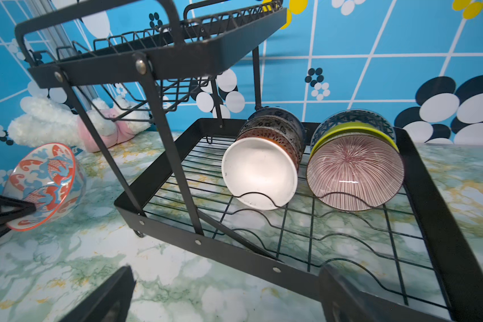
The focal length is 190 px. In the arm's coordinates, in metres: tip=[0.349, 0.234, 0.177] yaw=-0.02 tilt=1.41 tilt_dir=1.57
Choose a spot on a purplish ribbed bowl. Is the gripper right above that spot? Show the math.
Purplish ribbed bowl: at (353, 174)
Going straight down, the gripper lands: below the picture
Offset right in the picture ~ 0.187 m
Offset up in the picture ~ 0.183 m
Picture right, in the arm's axes = (cos(yaw), sin(yaw)) = (cos(-0.02), sin(-0.02)) = (1.000, -0.020)
Picture up, in the arm's axes = (-sin(yaw), cos(yaw)) = (0.020, 1.000)
Move = offset right * picture right + offset up * picture up = 0.187 * (1.000, -0.020) + 0.183 * (0.020, 1.000) = (0.191, 0.179) m
Goal = tip + move = (0.349, 0.234) + (0.191, 0.179) = (0.540, 0.413) m
Length of the move = sqrt(0.191**2 + 0.179**2) = 0.262 m
Lined up (within 0.02 m)? 0.262 >= 0.02, so no
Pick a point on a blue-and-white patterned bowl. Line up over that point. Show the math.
Blue-and-white patterned bowl: at (351, 117)
Going straight down, the gripper lands: below the picture
Offset right in the picture ~ 0.190 m
Offset up in the picture ~ 0.228 m
Picture right, in the arm's axes = (cos(yaw), sin(yaw)) = (cos(-0.02), sin(-0.02)) = (1.000, -0.020)
Picture up, in the arm's axes = (-sin(yaw), cos(yaw)) = (0.020, 1.000)
Move = offset right * picture right + offset up * picture up = 0.190 * (1.000, -0.020) + 0.228 * (0.020, 1.000) = (0.195, 0.224) m
Goal = tip + move = (0.349, 0.234) + (0.195, 0.224) = (0.544, 0.458) m
Length of the move = sqrt(0.195**2 + 0.224**2) = 0.297 m
Lined up before the move (within 0.02 m)? 0.297 >= 0.02, so no
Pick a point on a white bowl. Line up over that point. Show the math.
White bowl: at (259, 174)
Going straight down, the gripper lands: below the picture
Offset right in the picture ~ 0.052 m
Offset up in the picture ~ 0.215 m
Picture right, in the arm's axes = (cos(yaw), sin(yaw)) = (cos(-0.02), sin(-0.02)) = (1.000, -0.020)
Picture up, in the arm's axes = (-sin(yaw), cos(yaw)) = (0.020, 1.000)
Move = offset right * picture right + offset up * picture up = 0.052 * (1.000, -0.020) + 0.215 * (0.020, 1.000) = (0.056, 0.214) m
Goal = tip + move = (0.349, 0.234) + (0.056, 0.214) = (0.405, 0.448) m
Length of the move = sqrt(0.056**2 + 0.214**2) = 0.221 m
Lined up before the move (within 0.02 m)? 0.221 >= 0.02, so no
